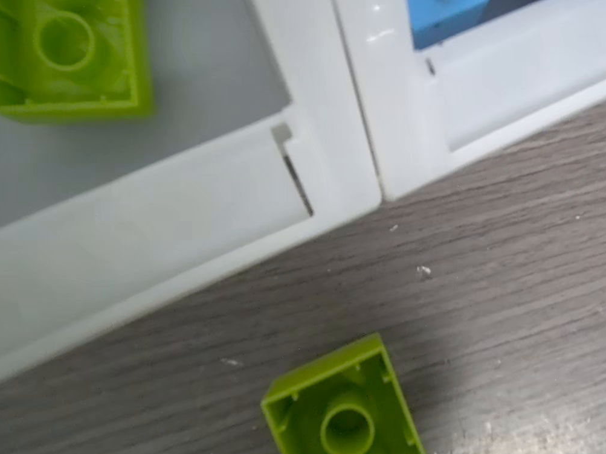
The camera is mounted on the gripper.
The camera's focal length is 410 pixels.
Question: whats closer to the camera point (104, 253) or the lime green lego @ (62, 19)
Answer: point (104, 253)

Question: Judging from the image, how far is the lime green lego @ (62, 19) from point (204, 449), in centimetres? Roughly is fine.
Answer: approximately 11 centimetres

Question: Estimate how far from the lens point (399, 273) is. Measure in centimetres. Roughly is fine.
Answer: approximately 12 centimetres

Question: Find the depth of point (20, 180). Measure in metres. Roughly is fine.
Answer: approximately 0.13 metres

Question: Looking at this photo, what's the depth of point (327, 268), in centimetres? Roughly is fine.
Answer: approximately 12 centimetres

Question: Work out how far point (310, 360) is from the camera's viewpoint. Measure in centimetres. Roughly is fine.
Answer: approximately 12 centimetres

